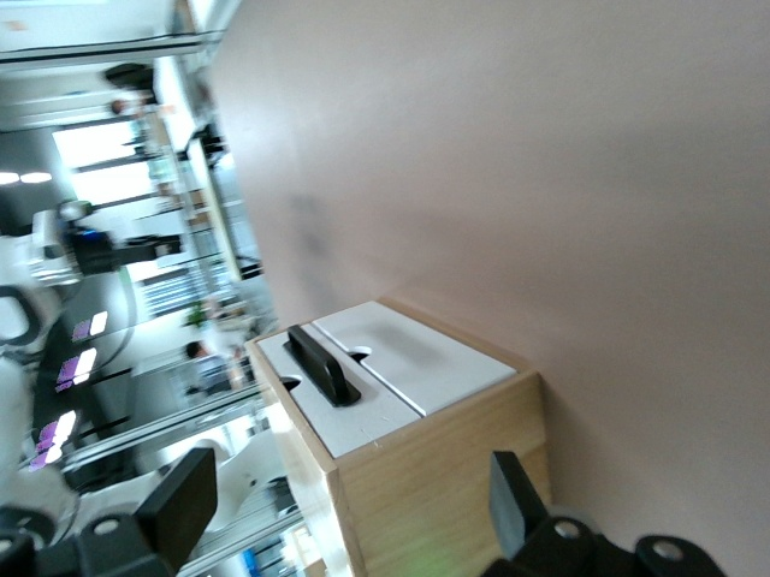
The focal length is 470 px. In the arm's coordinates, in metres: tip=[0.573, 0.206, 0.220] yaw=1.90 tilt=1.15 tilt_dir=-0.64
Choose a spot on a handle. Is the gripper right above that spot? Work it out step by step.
Handle: at (324, 364)
Where the gripper would land: (721, 278)
Offset right in the picture: about -0.205 m
Offset up in the picture: about -0.173 m
Picture right, in the arm's axes = (cos(yaw), sin(yaw)) = (cos(1.90), sin(1.90)) = (-0.323, 0.946)
Picture up, in the arm's axes = (-sin(yaw), cos(yaw)) = (-0.946, -0.323)
Move = offset right * picture right + offset up * picture up = -0.205 * (-0.323, 0.946) + (-0.173) * (-0.946, -0.323) = (0.230, -0.138) m
Target = tip + move = (0.573, 0.206) + (0.230, -0.138) = (0.803, 0.068) m
Length of the move = sqrt(0.230^2 + (-0.138)^2) = 0.268 m
Lined up (within 0.02 m)? 0.268 >= 0.02, so no
